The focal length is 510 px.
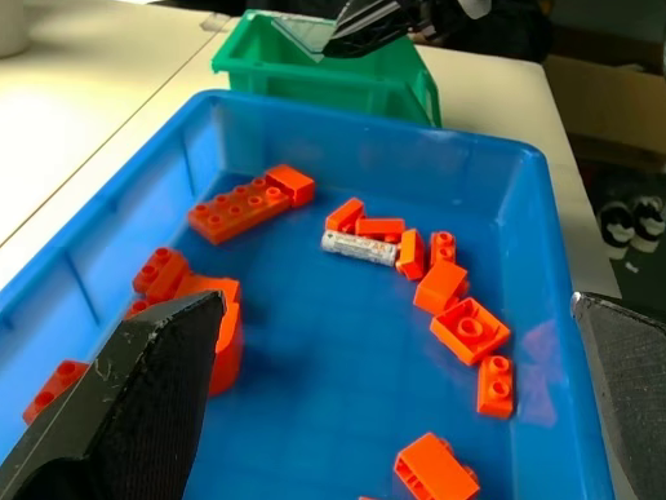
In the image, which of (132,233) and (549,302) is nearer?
(549,302)

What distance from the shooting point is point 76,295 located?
0.749 feet

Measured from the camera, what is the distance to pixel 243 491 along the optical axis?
20.1 cm

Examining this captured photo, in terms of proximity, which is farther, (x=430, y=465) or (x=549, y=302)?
(x=549, y=302)

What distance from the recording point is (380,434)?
22.3 cm

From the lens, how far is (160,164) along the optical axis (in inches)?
11.45

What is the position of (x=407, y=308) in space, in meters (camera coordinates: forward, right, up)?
(0.281, 0.041, -0.032)

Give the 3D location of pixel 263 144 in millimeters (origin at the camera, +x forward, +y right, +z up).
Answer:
(355, -47, 72)

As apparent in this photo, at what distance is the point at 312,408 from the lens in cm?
23.1

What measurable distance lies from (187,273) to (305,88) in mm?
157

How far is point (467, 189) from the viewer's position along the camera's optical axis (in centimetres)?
34.5

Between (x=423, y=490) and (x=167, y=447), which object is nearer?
(x=167, y=447)

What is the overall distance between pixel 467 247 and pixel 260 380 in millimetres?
163

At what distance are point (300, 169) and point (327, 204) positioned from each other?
0.111ft

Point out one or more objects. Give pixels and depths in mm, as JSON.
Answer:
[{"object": "blue bin among orange bricks", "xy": [467, 328], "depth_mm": 264}]

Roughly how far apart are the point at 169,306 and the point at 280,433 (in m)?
0.154

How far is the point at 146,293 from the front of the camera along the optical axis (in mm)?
265

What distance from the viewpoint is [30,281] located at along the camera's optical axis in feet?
0.658
